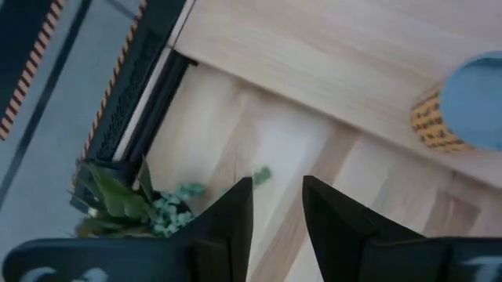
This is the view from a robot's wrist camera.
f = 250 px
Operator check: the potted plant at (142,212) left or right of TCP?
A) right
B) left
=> B) left
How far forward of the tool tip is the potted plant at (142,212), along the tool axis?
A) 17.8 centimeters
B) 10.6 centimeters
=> B) 10.6 centimeters
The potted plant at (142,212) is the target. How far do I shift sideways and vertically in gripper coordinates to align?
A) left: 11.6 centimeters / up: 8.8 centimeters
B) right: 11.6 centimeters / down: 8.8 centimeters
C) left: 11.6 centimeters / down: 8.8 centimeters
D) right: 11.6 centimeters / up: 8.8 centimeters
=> C) left: 11.6 centimeters / down: 8.8 centimeters
